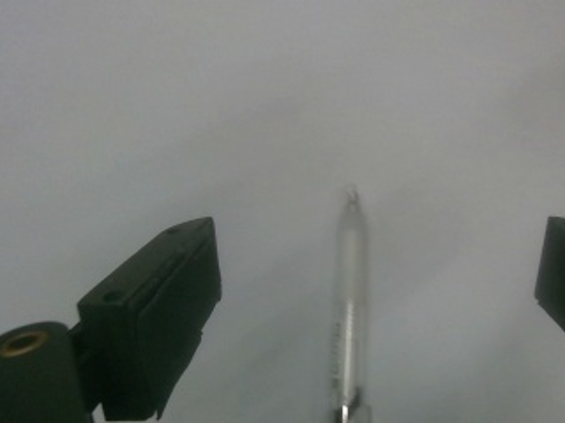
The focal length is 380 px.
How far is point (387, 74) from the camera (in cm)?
22.0
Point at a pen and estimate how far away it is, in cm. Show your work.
Location: (350, 323)
Edges: (336, 306), (366, 305)
Span in the image = √((366 - 336)² + (306 - 305)²) = 30 px
Actual span ≈ 1.2 cm
Depth = focal length · actual span / span in the image = 380 · 1.2 / 30 = 15.2 cm
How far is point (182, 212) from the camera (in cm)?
17.0
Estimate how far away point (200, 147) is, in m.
0.187
